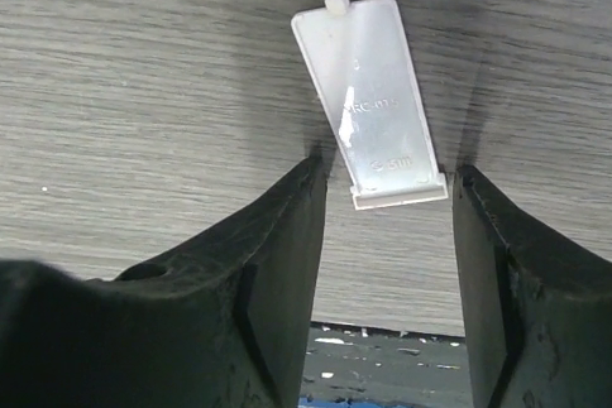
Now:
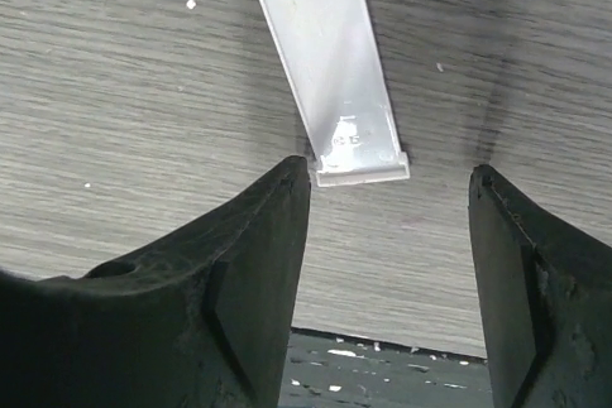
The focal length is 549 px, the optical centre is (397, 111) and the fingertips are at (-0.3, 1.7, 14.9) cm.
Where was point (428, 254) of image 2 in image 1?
[405, 239]
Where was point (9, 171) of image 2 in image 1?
out of view
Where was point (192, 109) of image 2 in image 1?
[140, 104]
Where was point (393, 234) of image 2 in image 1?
[367, 220]
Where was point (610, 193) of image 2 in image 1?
[590, 167]
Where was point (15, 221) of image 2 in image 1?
out of view
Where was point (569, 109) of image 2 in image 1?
[539, 81]
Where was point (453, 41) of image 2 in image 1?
[408, 15]
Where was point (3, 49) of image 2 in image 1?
out of view
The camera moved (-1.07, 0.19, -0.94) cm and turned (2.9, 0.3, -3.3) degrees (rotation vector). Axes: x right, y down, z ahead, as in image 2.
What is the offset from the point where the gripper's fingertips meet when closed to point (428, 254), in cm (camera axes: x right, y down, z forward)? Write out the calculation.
Same point in image 1: (405, 239)
Lens distortion: small
Corrected for the turn = (405, 239) rotated by (-2.9, -0.3, 3.3) degrees = (394, 269)
Disparity in x = 394 - 428 = -34 px
Pixels from centre = 394 - 397 = -3 px
Depth = (focal length * move right - pixels from centre * move ahead) / disparity = (549 * (-1.07) - (-3) * (-0.94)) / (-34) = (-587.43 - 2.82) / (-34) = -590.25 / (-34) = 17.4 cm
Right of the camera = (x - centre x) * depth / focal length = (428 - 397) * 17.4 / 549 = 1.0 cm
Down from the camera = (y - centre y) * depth / focal length = (254 - 111) * 17.4 / 549 = 4.5 cm
From the fingertips = (right, down, depth) - fingertips = (1.0, 4.5, 17.4) - (-0.3, 1.7, 14.9) = (1.3, 2.8, 2.5) cm
Is that point where the fingertips would close? no
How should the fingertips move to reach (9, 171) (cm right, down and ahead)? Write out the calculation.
Same point in image 1: out of view, so can't triangulate
Depth: about 16.6 cm
Right of the camera: about -11.9 cm
Down from the camera: about 1.8 cm
From the fingertips = (right, down, depth) - fingertips = (-11.9, 1.8, 16.6) - (-0.3, 1.7, 14.9) = (-11.6, 0.1, 1.7) cm
Is that point where the fingertips would close? no
